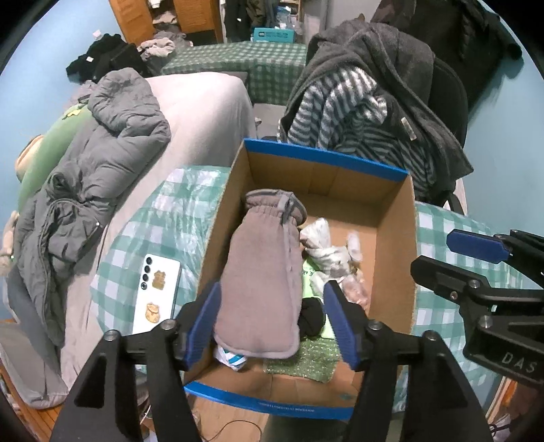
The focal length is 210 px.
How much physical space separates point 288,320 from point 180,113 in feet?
3.039

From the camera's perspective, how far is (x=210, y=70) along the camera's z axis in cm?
111.2

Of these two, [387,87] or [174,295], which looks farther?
[387,87]

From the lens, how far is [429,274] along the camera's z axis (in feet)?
0.310

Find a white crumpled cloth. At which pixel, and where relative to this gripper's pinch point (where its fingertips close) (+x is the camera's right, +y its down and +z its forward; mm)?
(326, 251), offset (73, -5, 136)

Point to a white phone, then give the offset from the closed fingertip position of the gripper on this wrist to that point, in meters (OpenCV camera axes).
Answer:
(157, 292), offset (-0.183, 0.068, 0.161)

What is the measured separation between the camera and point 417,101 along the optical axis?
0.305 metres

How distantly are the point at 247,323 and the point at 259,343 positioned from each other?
0.088 ft

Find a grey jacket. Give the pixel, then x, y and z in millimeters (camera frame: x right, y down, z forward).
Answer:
(101, 163), at (-619, -239, 549)

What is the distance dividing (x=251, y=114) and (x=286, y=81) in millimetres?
378

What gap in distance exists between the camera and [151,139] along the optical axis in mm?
624

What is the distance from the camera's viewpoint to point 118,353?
5.3 centimetres

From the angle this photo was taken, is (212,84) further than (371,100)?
Yes

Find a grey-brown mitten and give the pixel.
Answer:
(261, 272)

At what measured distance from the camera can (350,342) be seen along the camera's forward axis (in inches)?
2.76

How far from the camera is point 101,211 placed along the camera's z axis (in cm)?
57.4

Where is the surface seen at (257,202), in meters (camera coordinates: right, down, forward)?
(-0.017, -0.034, 0.273)

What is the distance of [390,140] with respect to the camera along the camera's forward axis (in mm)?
430

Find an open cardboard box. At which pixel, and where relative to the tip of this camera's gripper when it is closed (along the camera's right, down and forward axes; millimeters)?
[394,238], offset (169, -22, 118)

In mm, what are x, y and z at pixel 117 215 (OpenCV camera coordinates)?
(-569, -48, 619)

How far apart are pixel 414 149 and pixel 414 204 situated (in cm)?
34.2

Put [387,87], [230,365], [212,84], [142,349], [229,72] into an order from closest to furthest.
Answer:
[142,349], [230,365], [387,87], [212,84], [229,72]

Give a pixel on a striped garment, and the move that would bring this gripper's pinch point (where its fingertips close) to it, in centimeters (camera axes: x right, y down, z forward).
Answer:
(357, 115), offset (17.4, -26.2, 21.8)
